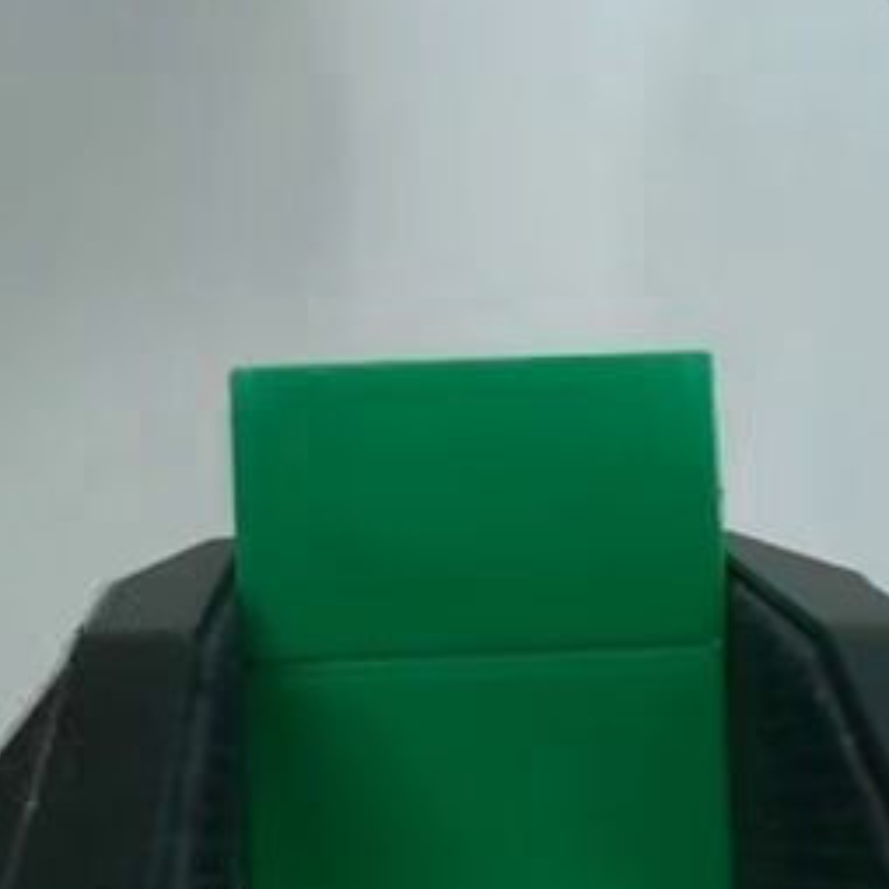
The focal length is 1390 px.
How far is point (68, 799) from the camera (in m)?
0.065
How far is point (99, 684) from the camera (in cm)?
7.2
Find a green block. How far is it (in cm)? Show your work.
Pixel: (432, 509)
Edge pixels: (234, 515), (717, 499)
Size in the image = √((717 - 234)² + (515 - 499)²) = 483 px
True size ≈ 3.0 cm
Distance from the camera = focal length × true size / size in the image = 1390 × 3.0 / 483 = 8.6 cm
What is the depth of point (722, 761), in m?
0.085
